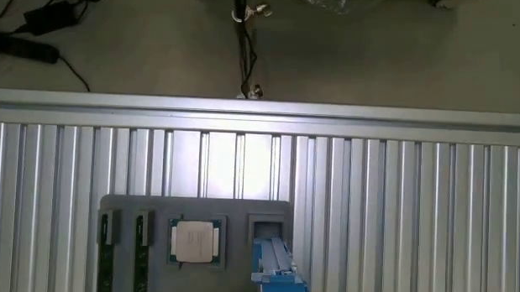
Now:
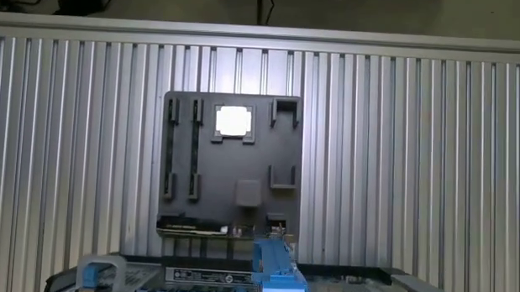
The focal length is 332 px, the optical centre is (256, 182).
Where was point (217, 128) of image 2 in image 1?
[172, 252]
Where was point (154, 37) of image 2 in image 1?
[88, 115]
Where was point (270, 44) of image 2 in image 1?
[248, 124]
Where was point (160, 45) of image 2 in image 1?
[96, 127]
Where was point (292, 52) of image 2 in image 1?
[279, 135]
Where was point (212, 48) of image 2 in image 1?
[167, 131]
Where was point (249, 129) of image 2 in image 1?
[216, 254]
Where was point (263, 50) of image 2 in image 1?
[238, 134]
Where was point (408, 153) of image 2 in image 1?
[437, 276]
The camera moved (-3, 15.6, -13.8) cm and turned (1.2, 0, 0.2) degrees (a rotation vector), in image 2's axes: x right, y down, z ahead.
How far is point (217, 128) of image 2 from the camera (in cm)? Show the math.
Same point in image 1: (172, 252)
Lens distortion: small
Corrected for the turn = (172, 252) rotated by (-1.2, 0, -0.2) degrees = (172, 260)
Shift in y = 260 − 128 = 132 px
Pixels from centre = 260 − 182 = 78 px
Depth = (focal length × move down − pixels from centre × move ahead) / shift = (332 × 15.6 − 78 × (-13.8)) / 132 = (5179.2 − (-1076.4)) / 132 = 6255.6 / 132 = 47.4 cm
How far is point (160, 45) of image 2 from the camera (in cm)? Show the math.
Same point in image 1: (96, 127)
Lens distortion: small
Corrected for the turn = (96, 127) rotated by (-1.2, 0, -0.2) degrees = (96, 135)
Shift in y = 135 − 45 = 90 px
Pixels from centre = 135 − 182 = -47 px
Depth = (focal length × move down − pixels from centre × move ahead) / shift = (332 × 15.6 − (-47) × (-13.8)) / 90 = (5179.2 − 648.6) / 90 = 4530.6 / 90 = 50.3 cm
